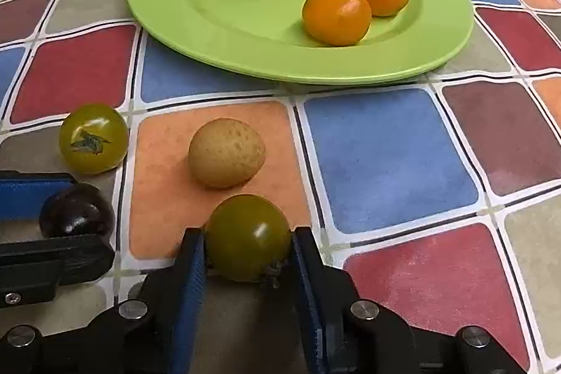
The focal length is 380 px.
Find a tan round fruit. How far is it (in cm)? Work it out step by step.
Position in the image: (227, 153)
Edges: (187, 154), (265, 154)
Span in the image = 265 - 187 = 78 px
Actual span: about 2.9 cm
Distance = focal length * actual span / span in the image = 380 * 2.9 / 78 = 14.1 cm
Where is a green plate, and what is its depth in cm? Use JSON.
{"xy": [273, 45], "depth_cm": 17.8}
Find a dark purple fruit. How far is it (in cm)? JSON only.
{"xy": [76, 213], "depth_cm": 11.7}
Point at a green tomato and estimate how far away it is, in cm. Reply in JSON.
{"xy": [93, 139], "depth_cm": 13.5}
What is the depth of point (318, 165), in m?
0.151
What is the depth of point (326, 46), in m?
0.189
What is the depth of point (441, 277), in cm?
12.0
